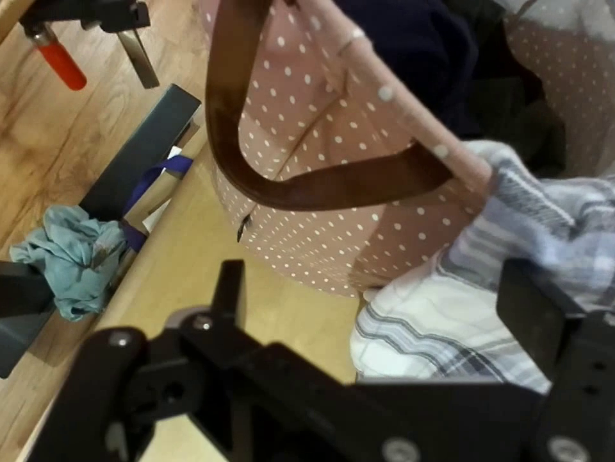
* **distance from the crumpled teal cloth at (75,257) to point (468,206):** 31.3 inches.
* **closer one (the crumpled teal cloth at (75,257), point (336,150)):** Point (336,150).
* **camera-to-point (566,255) distance:** 5.9 inches.
* **closest to lens, point (300,20) or point (112,22):** Point (300,20).
